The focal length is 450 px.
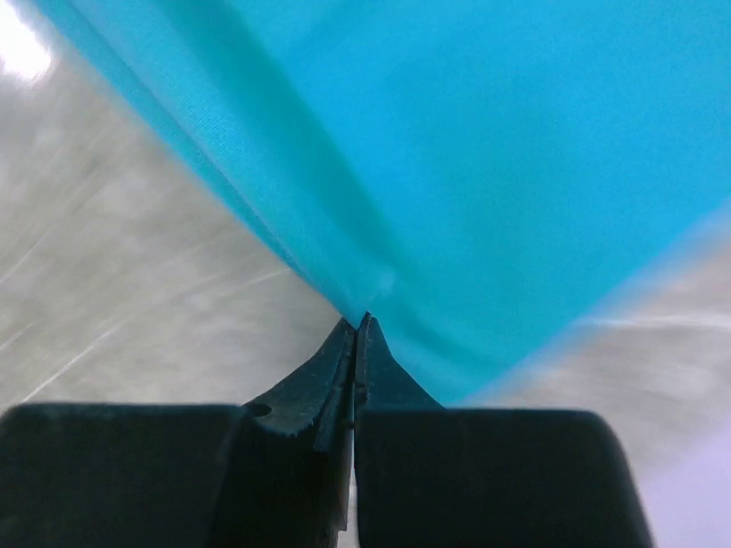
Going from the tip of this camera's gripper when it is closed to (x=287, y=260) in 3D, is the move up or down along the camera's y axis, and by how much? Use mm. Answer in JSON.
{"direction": "up", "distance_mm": 24}

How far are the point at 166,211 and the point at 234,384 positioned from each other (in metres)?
0.096

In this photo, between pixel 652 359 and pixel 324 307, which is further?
pixel 652 359

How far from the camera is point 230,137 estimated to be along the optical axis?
17.5 cm

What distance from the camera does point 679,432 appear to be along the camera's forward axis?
0.363 m

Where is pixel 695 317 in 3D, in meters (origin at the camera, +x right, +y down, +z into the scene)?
(0.231, 0.033, 0.320)

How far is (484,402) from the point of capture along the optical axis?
273 millimetres

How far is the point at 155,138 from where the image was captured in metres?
0.185

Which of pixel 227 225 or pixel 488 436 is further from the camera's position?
pixel 227 225

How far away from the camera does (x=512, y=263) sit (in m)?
0.225

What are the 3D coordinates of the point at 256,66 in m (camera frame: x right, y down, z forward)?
(-0.044, -0.076, 0.166)

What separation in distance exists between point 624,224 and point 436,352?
11.6cm

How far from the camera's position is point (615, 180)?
21.3 cm

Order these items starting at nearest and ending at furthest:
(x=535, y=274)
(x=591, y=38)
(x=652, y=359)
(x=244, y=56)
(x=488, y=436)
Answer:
(x=488, y=436), (x=244, y=56), (x=591, y=38), (x=535, y=274), (x=652, y=359)

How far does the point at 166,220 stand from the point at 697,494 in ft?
1.332

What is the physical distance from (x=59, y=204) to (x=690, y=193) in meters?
0.294

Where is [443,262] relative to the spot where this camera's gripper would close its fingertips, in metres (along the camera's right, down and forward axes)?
(0.039, -0.023, 0.068)

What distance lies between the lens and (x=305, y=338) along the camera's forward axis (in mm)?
238

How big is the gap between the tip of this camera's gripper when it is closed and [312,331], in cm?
9.4

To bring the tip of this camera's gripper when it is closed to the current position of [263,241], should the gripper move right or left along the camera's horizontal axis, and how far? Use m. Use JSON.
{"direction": "left", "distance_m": 0.047}

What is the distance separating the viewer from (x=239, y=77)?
16.6 centimetres

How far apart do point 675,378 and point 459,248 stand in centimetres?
24.4

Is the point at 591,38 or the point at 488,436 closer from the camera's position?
the point at 488,436

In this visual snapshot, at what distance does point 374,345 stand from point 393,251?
102mm

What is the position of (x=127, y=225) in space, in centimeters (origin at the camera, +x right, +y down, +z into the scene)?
(-10.7, -2.0, 19.4)

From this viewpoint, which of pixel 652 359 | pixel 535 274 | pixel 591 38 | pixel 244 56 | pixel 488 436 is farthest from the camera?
pixel 652 359

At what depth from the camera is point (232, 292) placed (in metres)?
0.218
